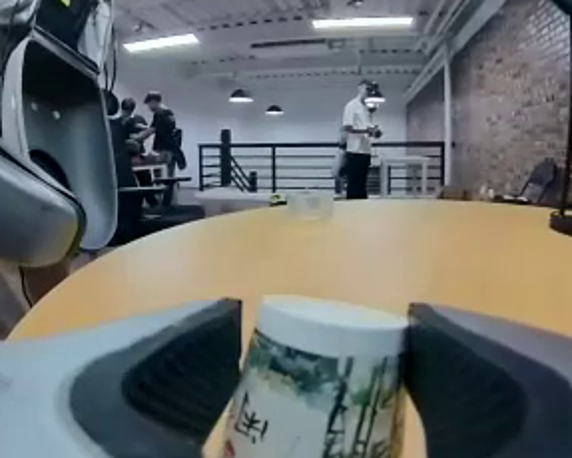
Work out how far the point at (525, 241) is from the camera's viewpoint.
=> 0.43 m
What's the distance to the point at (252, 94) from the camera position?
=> 4.53 m
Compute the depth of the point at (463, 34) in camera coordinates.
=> 3.18 m
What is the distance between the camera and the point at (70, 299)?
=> 0.31 m
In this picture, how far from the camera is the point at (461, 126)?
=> 3.75 m
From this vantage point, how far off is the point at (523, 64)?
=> 1.93 m
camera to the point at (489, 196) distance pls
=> 2.90 m
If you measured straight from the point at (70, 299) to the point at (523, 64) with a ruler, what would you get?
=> 3.24 m
